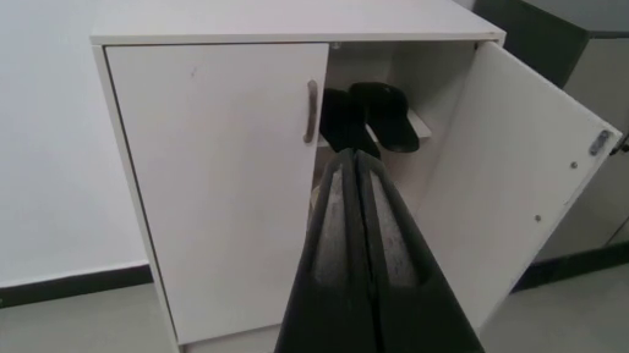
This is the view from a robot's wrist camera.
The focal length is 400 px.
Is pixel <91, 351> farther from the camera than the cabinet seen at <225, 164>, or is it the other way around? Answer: That's pixel <91, 351>.
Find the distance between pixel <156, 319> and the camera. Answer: Around 93.6 centimetres.
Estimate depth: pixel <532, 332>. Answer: The depth is 103.2 centimetres.
